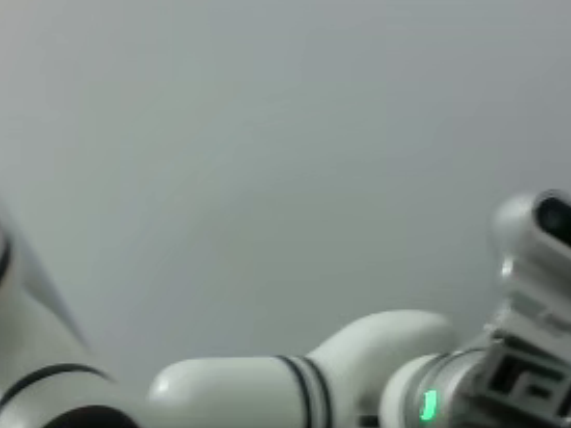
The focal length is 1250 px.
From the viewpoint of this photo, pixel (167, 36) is 0.780 m away.
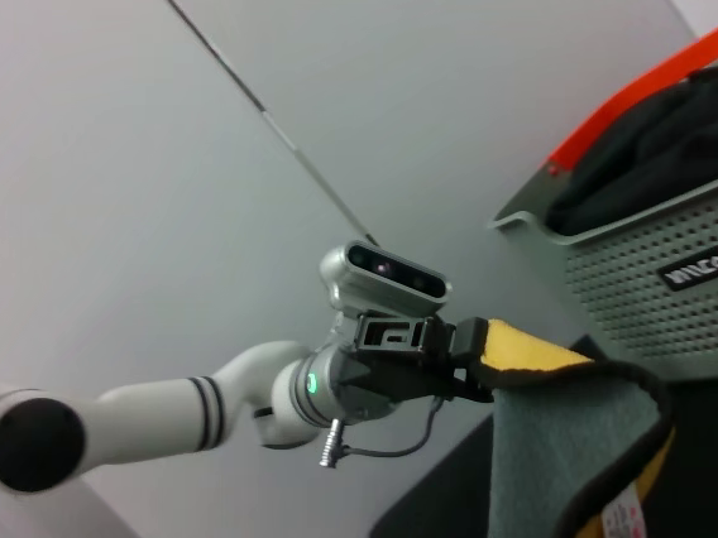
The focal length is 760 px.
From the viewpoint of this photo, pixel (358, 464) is 0.821 m away.
